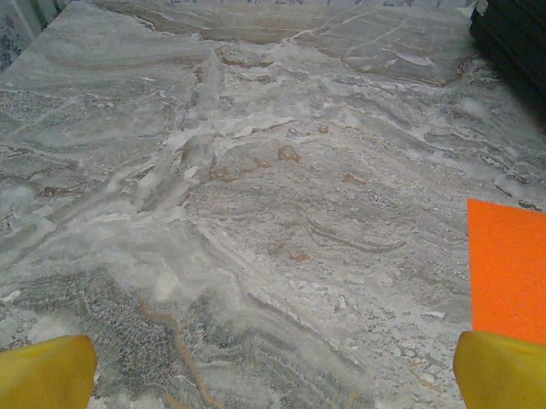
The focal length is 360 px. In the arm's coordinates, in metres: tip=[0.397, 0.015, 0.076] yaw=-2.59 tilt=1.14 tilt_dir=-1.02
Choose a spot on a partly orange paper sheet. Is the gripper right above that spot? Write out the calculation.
Partly orange paper sheet: pixel (511, 239)
Spot straight below the gripper: (272, 408)
Gap right in the picture ~ 0.124 m
Gap up in the picture ~ 0.079 m
Picture right, in the arm's axes = (cos(yaw), sin(yaw)) = (cos(-2.59), sin(-2.59)) = (-0.852, -0.524)
Picture up, in the arm's axes = (-sin(yaw), cos(yaw)) = (0.524, -0.852)
Move = gap right * picture right + gap up * picture up = 0.124 * (-0.852, -0.524) + 0.079 * (0.524, -0.852) = (-0.064, -0.132) m
New position = tip + move = (0.397, 0.015) + (-0.064, -0.132) = (0.333, -0.117) m
Distance to move = sqrt((-0.064)**2 + (-0.132)**2) = 0.147 m
Lined up (within 0.02 m)? 0.147 >= 0.02, so no
